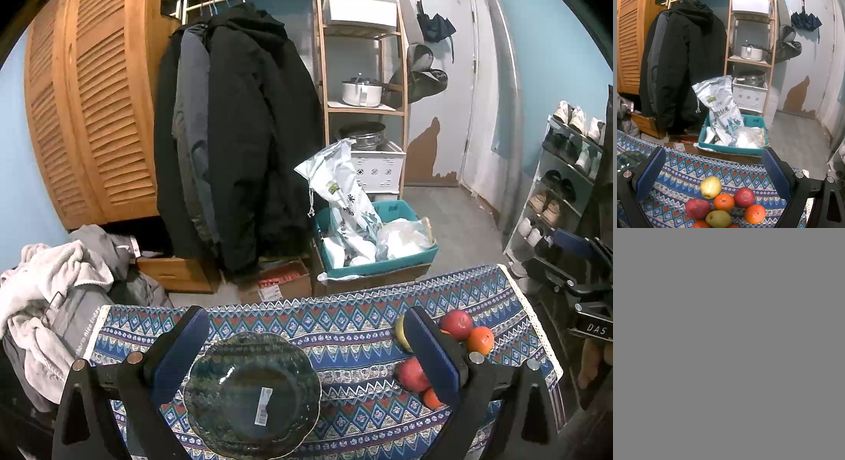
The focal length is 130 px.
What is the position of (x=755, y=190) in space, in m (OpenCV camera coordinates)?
(0.098, 0.274, 0.389)

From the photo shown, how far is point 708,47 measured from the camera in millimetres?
688

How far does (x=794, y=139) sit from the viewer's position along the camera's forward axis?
121.2cm

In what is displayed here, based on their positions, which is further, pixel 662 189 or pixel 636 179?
pixel 662 189

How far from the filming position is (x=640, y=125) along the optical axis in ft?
3.058

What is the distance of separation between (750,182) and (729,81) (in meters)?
0.510

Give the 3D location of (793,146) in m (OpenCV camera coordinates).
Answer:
(0.643, 0.317, 1.133)

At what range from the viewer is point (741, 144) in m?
0.613

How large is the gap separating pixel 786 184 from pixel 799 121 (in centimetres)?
170.7

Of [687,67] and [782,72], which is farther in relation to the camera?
[782,72]

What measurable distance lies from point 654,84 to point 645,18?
1.528 ft

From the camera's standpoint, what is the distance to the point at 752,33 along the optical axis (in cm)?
85.4

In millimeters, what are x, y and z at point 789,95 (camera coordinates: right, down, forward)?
(783, -244, 1547)

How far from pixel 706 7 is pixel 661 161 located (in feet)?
3.134

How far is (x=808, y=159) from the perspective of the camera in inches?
38.63

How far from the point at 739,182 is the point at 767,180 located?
4.42 inches

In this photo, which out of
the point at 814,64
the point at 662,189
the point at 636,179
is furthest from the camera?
the point at 814,64

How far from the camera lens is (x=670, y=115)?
0.665 meters

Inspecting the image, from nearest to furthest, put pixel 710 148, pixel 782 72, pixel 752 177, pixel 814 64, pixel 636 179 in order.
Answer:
pixel 636 179
pixel 752 177
pixel 710 148
pixel 782 72
pixel 814 64

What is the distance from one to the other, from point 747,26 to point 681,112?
840 mm

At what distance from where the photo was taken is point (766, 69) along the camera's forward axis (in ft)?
3.153

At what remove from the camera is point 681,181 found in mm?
373

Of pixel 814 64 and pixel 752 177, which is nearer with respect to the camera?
pixel 752 177
